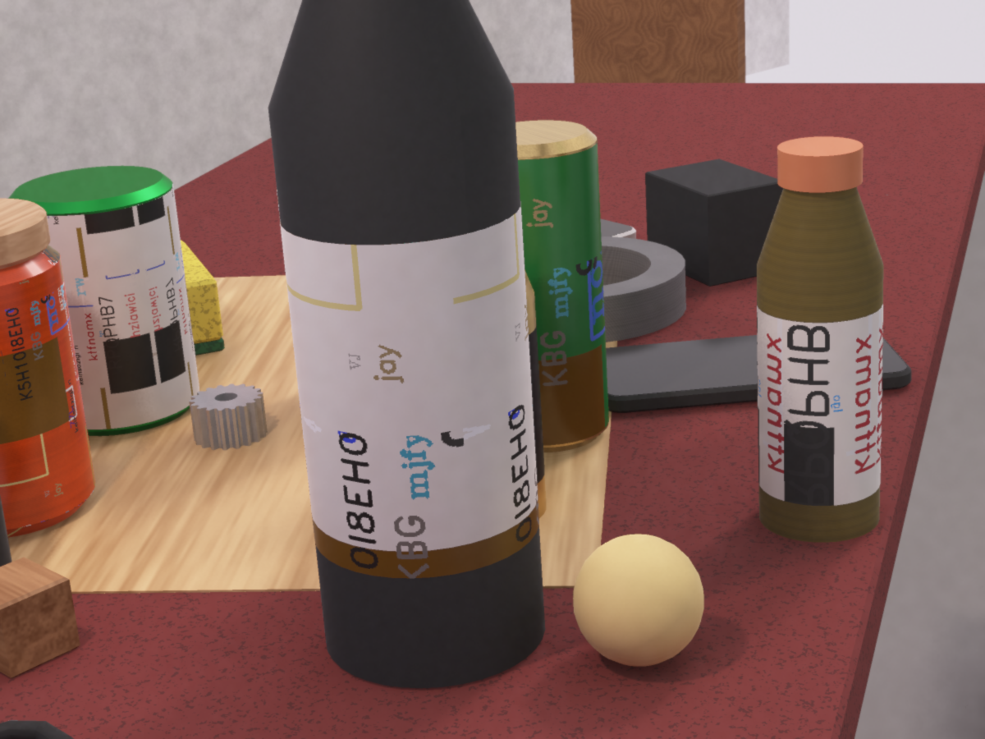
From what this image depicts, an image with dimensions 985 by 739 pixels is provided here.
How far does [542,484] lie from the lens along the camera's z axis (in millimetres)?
679

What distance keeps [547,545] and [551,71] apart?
16.132 feet

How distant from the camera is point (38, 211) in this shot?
2.227 ft

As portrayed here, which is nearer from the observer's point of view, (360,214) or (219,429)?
(360,214)

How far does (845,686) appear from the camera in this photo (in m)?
0.55

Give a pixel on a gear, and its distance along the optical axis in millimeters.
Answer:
(228, 416), 762 millimeters

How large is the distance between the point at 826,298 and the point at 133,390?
32.9cm

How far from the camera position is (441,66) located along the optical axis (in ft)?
1.65

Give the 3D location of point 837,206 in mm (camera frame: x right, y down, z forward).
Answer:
(122, -57, 610)

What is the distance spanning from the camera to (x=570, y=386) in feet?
2.39

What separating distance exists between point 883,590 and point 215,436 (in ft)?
0.98

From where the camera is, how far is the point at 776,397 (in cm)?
63.5

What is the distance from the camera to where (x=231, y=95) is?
469.9cm

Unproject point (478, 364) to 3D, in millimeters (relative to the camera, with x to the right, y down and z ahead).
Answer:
(-4, -1, 532)

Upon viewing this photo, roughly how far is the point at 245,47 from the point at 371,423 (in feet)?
14.11

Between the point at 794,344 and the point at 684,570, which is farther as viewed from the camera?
the point at 794,344

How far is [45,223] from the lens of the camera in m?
0.68

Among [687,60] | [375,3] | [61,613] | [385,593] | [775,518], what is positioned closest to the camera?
[375,3]

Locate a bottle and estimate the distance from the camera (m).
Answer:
(819, 349), 0.620 m
